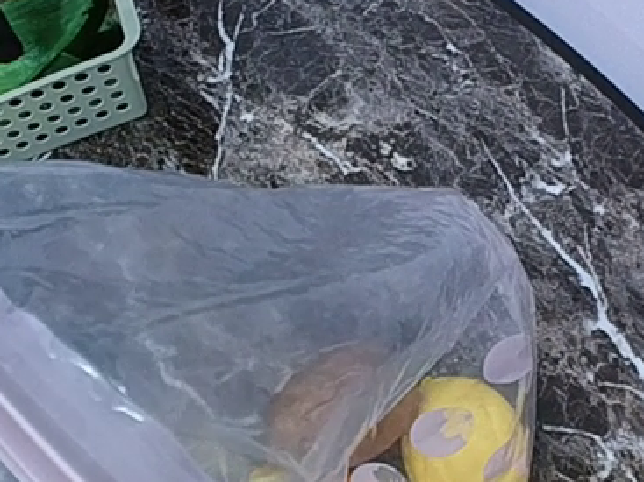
measured depth of point x=627, y=372 - 14 inches
point x=309, y=72 camera distance - 17 inches
closer to viewer point x=248, y=113 vs point x=23, y=41 - point x=23, y=41
Distance (point x=350, y=109, point x=448, y=163) - 3 inches
point x=627, y=372 to point x=248, y=113 straight line - 12 inches
viewer distance to point x=448, y=163 - 16 inches
point x=271, y=25 z-depth - 17 inches
